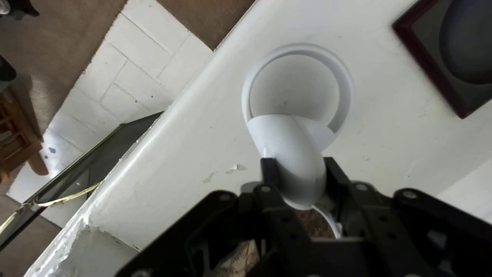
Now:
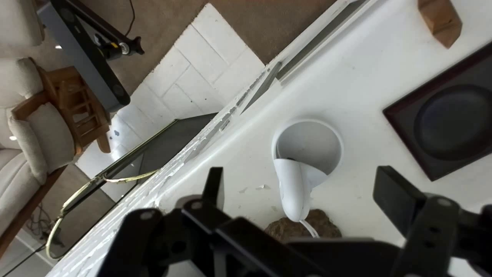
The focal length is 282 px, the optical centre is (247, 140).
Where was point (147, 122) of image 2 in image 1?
[87, 132]
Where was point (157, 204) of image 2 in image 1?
[86, 222]
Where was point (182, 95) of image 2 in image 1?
[124, 96]
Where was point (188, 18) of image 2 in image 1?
[116, 6]
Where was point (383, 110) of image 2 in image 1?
[393, 25]
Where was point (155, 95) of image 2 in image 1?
[92, 100]
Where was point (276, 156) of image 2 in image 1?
[251, 116]
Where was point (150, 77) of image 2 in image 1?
[82, 79]
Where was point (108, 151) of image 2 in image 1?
[45, 172]
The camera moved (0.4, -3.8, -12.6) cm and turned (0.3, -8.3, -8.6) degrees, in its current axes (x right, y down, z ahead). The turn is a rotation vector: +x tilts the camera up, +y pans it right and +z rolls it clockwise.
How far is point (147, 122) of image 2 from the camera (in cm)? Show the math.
In image 1: (87, 132)
Lens distortion: small
With the camera's turn undone = (87, 132) rotated by (-0.3, 8.3, 8.6) degrees = (140, 115)
Parallax in x = 140 − 147 = -7 px, too small to triangulate
Estimated depth ≈ 189.9 cm
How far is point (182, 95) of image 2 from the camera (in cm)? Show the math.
In image 1: (124, 96)
Lens distortion: small
With the camera's turn undone = (124, 96) rotated by (-0.3, 8.3, 8.6) degrees = (177, 86)
Parallax in y = 86 − 95 = -9 px, too small to triangulate
Estimated depth ≈ 176.0 cm
